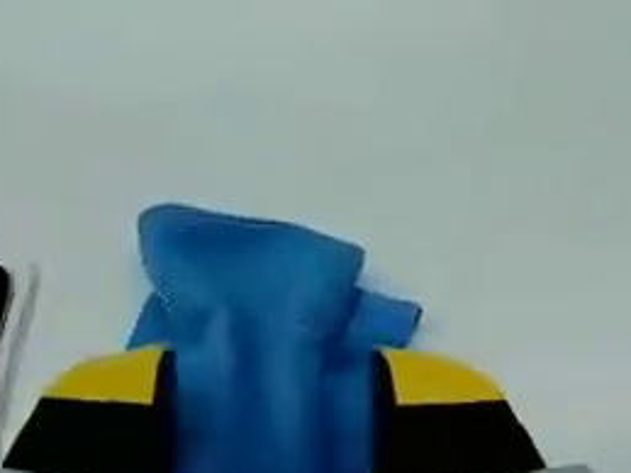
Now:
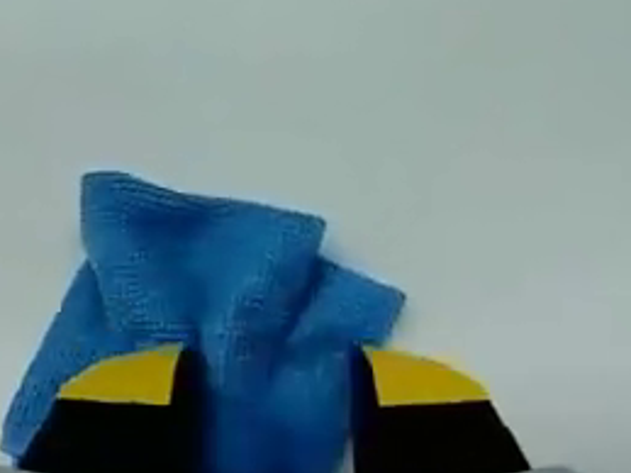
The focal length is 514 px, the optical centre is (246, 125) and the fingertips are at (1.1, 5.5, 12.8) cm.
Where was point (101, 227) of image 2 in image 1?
[161, 257]
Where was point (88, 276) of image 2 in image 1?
[155, 307]
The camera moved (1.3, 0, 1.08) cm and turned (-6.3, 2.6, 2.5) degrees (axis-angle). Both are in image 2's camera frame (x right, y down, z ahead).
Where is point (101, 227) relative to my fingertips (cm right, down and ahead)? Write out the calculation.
Match in image 1: (161, 257)
Lens distortion: too large to triangulate
Estimated depth ~ 13.5 cm
Right of the camera ~ -4.0 cm
Down from the camera ~ 2.8 cm
Offset = (right, down, depth) - fingertips = (-4.0, 2.8, 13.5) - (1.1, 5.5, 12.8) = (-5.1, -2.7, 0.7) cm
Between the fingers? no
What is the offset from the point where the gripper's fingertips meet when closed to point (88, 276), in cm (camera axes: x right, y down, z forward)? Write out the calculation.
Match in image 1: (155, 307)
Lens distortion: too large to triangulate
Estimated depth ~ 13.6 cm
Right of the camera ~ -4.5 cm
Down from the camera ~ 4.3 cm
Offset = (right, down, depth) - fingertips = (-4.5, 4.3, 13.6) - (1.1, 5.5, 12.8) = (-5.6, -1.2, 0.8) cm
Between the fingers? no
